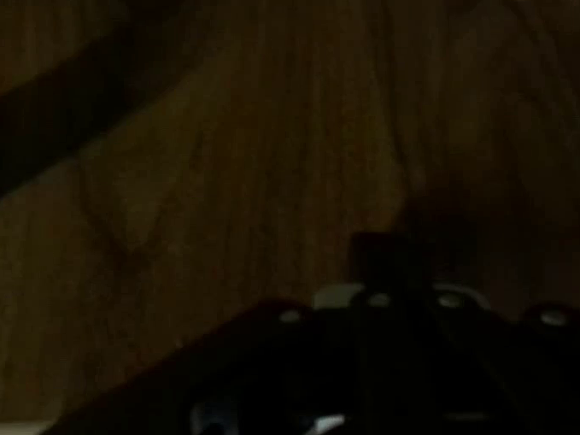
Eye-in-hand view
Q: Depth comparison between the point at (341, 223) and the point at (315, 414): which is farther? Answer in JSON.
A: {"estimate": "point at (341, 223)"}
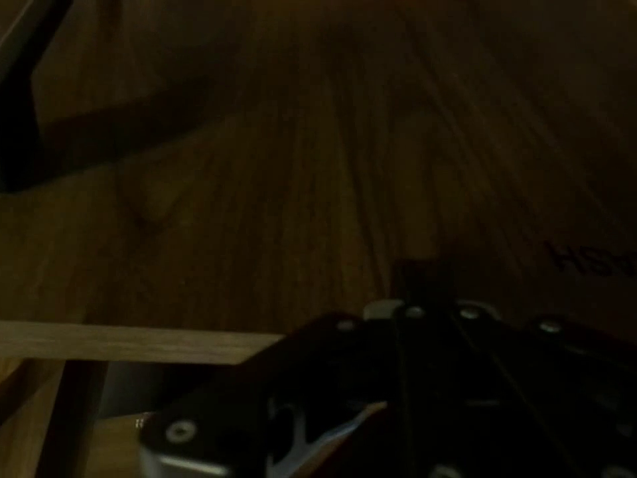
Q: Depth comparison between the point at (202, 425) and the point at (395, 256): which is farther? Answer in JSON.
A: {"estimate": "point at (395, 256)"}
